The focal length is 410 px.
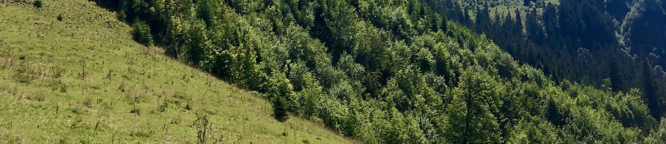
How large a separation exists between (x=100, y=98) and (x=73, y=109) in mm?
5673

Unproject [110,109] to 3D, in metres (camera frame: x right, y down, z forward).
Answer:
(-16.06, 2.70, 29.61)

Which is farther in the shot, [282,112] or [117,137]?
[282,112]

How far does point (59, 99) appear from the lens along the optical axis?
28.5 meters

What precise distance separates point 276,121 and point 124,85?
1545 cm

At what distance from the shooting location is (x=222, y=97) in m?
50.2

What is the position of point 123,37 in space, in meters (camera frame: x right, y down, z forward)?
(-36.81, -6.04, 72.25)

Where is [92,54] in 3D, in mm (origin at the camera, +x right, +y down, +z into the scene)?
(-30360, -2224, 51750)

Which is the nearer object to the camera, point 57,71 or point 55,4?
point 57,71

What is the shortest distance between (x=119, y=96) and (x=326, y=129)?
88.2 ft

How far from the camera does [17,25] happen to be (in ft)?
185

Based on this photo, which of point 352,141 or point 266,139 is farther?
point 352,141

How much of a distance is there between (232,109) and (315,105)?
31.7m

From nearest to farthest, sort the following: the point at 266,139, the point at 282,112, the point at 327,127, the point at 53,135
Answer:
the point at 53,135 → the point at 266,139 → the point at 282,112 → the point at 327,127

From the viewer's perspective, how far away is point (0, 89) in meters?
27.2

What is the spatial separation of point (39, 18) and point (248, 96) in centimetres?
3626

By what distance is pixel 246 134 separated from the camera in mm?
32719

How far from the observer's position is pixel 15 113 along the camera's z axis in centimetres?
2309

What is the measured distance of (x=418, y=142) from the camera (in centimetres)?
6612

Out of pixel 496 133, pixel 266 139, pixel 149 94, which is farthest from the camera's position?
pixel 496 133

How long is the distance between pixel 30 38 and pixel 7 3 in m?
21.2

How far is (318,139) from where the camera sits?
40094 mm

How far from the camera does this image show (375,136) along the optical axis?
6438 centimetres
